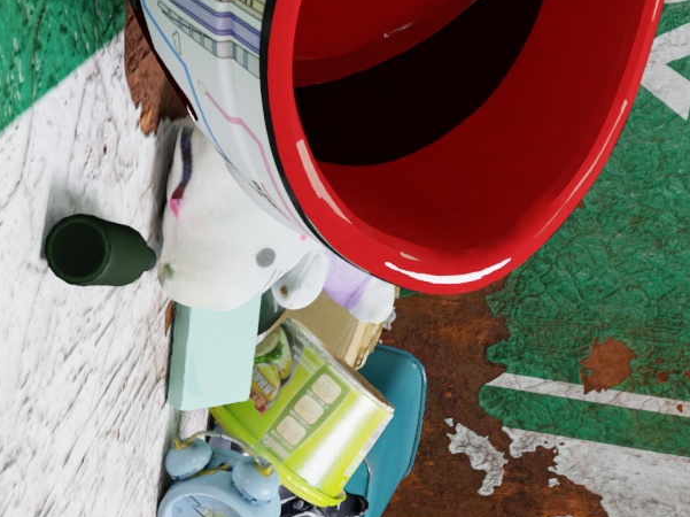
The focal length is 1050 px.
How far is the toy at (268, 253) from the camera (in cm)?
70.2
